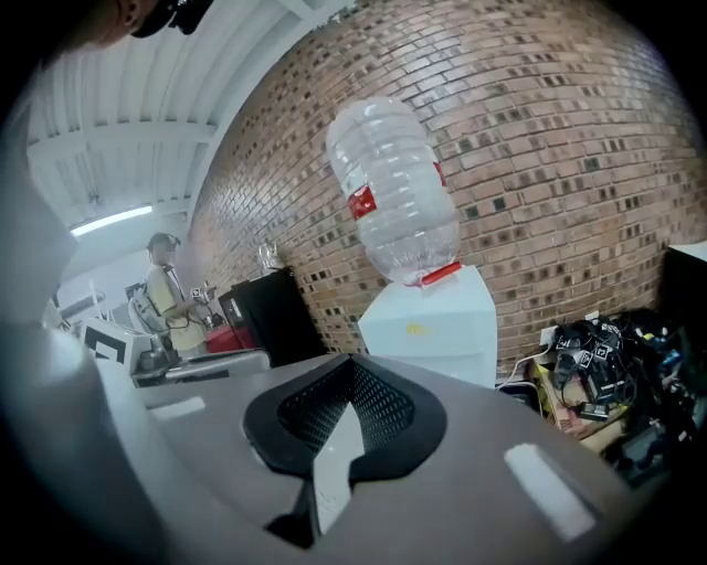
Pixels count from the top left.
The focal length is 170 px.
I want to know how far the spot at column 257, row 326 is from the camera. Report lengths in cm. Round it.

The camera is 80 cm from the spot at column 257, row 326.

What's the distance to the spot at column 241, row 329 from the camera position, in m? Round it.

0.85 m or so.

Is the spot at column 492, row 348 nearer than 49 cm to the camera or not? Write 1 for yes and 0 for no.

1

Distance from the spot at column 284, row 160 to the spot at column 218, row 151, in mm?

About 1129 mm, straight-line.

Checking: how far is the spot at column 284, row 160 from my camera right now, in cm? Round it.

The depth is 80 cm.

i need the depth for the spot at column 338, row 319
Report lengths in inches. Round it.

I'd estimate 40 in.

